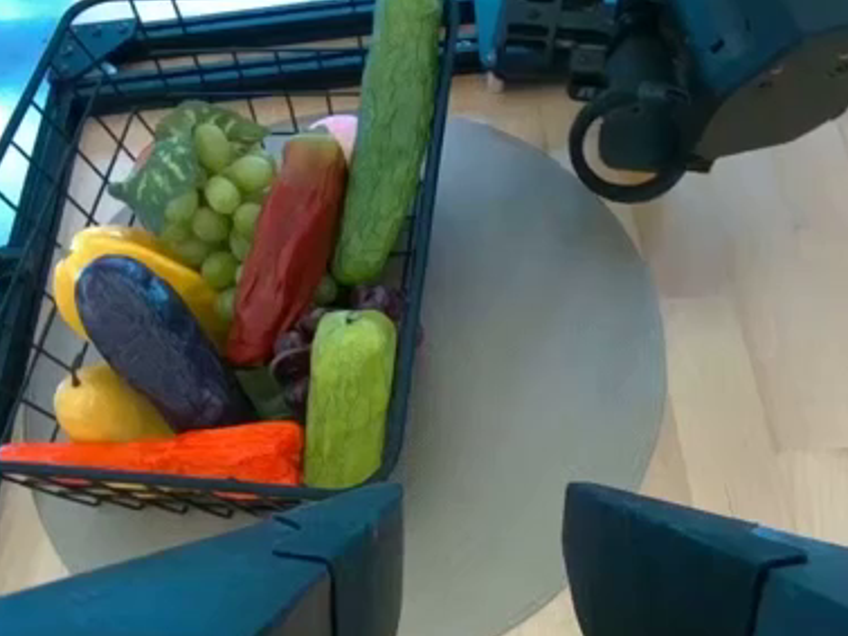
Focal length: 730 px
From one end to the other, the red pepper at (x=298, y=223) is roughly 12 centimetres.
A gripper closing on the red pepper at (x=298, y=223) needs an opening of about 4 centimetres.
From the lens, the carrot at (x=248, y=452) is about 32 centimetres away.
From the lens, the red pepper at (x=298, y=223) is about 36 centimetres away.
